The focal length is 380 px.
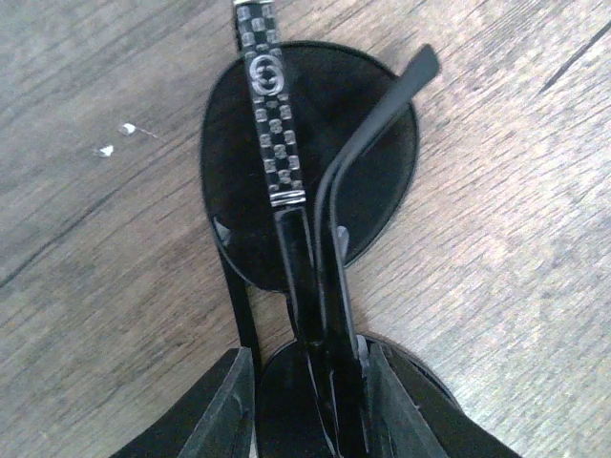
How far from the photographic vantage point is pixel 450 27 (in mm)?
101

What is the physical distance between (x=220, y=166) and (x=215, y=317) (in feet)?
0.130

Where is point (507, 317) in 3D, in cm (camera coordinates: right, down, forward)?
(5.6, 2.4, 10.5)

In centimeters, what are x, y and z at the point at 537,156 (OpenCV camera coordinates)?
(6.4, -2.1, 10.5)

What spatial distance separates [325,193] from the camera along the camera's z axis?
94 mm

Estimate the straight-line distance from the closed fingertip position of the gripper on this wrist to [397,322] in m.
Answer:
0.027

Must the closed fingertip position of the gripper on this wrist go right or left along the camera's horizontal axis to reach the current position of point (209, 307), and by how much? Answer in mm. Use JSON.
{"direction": "left", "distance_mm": 27}

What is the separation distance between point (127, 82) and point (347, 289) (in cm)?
7.7

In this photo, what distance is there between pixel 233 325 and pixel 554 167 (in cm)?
10.0

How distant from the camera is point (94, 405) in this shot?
0.097 m

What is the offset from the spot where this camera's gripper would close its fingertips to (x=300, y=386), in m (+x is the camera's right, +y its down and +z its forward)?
(-0.003, 0.006, 0.003)

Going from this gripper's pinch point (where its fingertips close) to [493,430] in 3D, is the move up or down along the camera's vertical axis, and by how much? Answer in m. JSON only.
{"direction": "down", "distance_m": 0.022}

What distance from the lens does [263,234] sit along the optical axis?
9.7 centimetres

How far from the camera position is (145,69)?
95 mm

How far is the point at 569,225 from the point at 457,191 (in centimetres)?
3.5

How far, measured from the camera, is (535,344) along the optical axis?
0.106m

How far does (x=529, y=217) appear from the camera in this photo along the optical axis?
0.105 metres

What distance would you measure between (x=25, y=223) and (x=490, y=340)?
0.421ft

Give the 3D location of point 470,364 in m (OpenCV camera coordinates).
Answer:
(0.045, 0.038, 0.105)

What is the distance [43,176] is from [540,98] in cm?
13.5

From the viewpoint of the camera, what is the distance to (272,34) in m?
0.086

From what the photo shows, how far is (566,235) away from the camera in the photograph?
0.106 metres
